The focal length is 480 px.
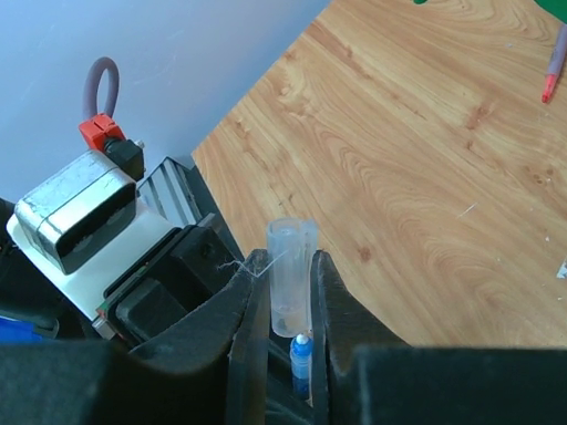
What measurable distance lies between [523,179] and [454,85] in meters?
0.13

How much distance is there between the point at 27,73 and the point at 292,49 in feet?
1.12

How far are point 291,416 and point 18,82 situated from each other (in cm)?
57.4

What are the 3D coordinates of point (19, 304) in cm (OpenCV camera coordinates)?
(-14.3, 5.0, 26.8)

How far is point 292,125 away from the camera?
601 millimetres

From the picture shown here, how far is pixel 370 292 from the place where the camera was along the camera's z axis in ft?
1.44

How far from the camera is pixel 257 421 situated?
10.3 centimetres

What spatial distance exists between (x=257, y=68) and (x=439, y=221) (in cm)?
40.8

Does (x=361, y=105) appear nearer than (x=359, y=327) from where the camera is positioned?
No

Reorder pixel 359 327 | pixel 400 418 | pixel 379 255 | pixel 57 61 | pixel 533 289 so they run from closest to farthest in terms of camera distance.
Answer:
pixel 400 418, pixel 359 327, pixel 533 289, pixel 379 255, pixel 57 61

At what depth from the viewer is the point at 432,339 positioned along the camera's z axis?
38.4 centimetres

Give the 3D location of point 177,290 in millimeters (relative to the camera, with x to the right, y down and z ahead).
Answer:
(-49, 36, 227)

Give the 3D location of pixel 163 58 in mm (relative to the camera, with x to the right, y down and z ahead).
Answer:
(-162, -210, 653)

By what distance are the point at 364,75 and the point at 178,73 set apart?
27.3 centimetres

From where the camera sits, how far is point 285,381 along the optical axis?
217 millimetres

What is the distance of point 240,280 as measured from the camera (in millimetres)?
117

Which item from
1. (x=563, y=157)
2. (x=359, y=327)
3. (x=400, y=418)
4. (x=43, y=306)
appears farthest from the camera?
(x=563, y=157)

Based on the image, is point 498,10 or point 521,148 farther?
point 498,10

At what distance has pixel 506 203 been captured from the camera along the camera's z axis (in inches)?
15.27

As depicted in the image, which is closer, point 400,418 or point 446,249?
point 400,418

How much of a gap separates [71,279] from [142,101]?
0.51 metres

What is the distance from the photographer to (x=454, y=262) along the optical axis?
39.7 centimetres

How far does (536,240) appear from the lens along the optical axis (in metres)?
0.36
